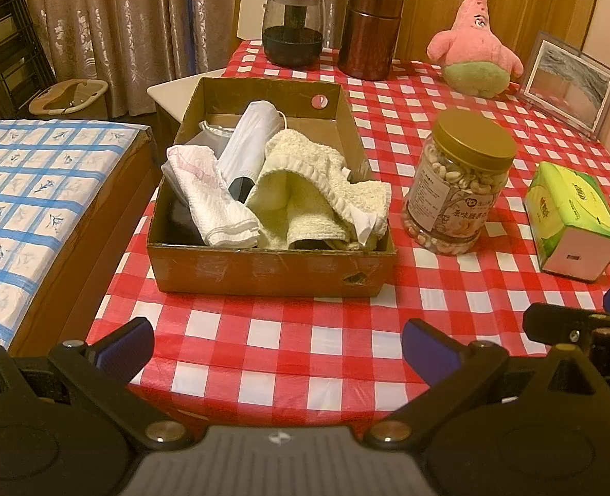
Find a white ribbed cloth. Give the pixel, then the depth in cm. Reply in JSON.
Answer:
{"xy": [217, 200], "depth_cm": 33.6}

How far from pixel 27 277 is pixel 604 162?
1.239m

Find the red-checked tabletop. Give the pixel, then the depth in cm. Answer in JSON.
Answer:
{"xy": [289, 339], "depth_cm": 33.1}

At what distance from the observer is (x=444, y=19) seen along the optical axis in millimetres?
731

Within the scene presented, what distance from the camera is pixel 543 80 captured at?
0.687m

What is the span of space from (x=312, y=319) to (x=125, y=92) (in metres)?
1.988

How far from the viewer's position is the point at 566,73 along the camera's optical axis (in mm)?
645

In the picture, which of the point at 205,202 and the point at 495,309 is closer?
the point at 205,202

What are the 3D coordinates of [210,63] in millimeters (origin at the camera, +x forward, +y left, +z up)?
(1669, 450, 896)

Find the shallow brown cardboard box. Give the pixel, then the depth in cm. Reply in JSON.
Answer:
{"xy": [270, 262], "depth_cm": 32.1}

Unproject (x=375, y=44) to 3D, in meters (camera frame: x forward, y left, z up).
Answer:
(0.668, -0.143, 0.395)

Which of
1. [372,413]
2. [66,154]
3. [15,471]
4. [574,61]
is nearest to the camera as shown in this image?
[15,471]

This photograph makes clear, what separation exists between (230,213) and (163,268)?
0.252 feet

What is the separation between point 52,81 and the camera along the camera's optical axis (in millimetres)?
1732

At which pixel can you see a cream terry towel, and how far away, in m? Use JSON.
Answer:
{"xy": [314, 190], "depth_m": 0.327}

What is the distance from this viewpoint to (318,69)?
72.7 centimetres

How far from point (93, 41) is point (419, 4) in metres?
1.700

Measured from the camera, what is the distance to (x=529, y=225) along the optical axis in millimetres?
465

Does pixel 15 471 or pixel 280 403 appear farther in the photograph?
pixel 280 403

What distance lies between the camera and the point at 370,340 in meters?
0.338

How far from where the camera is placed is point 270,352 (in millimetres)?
321
